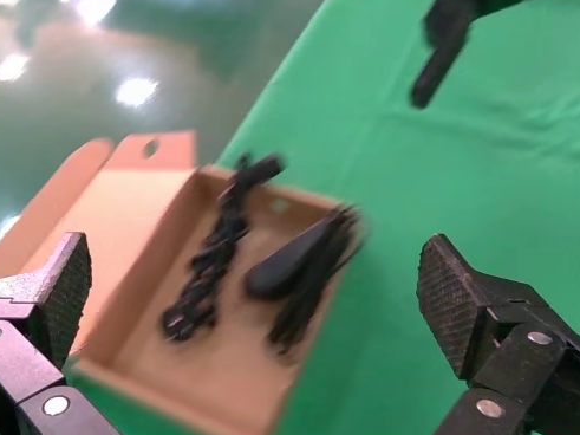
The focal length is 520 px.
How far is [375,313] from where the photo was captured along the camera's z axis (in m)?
0.49

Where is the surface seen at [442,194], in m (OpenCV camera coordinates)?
(0.157, -0.024, 0.564)

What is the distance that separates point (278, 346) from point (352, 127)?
295mm

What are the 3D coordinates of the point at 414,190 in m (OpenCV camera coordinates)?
(0.129, -0.028, 0.570)

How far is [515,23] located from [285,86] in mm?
307

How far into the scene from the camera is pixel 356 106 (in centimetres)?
65.2

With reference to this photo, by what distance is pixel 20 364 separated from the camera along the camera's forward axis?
9.0 centimetres

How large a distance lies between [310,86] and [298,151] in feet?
0.37

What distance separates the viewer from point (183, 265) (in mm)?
518

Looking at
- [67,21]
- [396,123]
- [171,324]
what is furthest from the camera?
[67,21]

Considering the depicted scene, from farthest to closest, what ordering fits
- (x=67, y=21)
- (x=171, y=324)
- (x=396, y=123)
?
(x=67, y=21), (x=396, y=123), (x=171, y=324)

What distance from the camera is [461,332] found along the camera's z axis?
133 mm

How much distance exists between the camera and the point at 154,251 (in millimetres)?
495

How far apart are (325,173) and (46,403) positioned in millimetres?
526

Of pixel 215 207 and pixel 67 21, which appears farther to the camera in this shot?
pixel 67 21

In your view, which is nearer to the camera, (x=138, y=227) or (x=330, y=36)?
(x=138, y=227)

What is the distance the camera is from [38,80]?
2.482ft

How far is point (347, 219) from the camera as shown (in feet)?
1.54

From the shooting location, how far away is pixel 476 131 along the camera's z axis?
23.99 inches

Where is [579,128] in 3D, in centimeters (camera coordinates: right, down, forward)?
(30.8, -9.6, 59.7)

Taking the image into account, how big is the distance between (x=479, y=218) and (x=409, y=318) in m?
0.14

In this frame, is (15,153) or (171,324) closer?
(171,324)

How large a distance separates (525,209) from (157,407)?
40.0 cm
